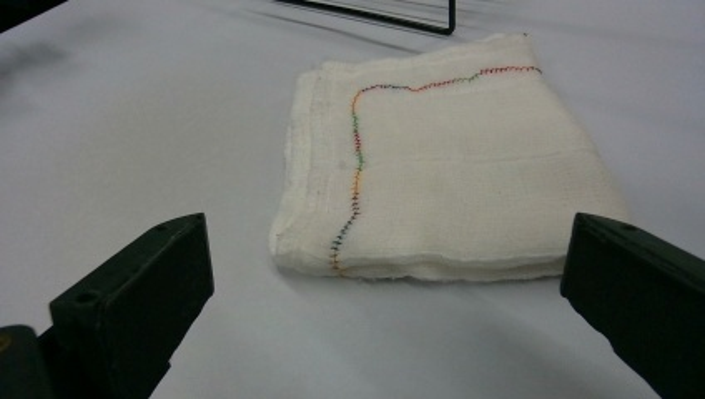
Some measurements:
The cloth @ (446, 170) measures 5.7 inches across.
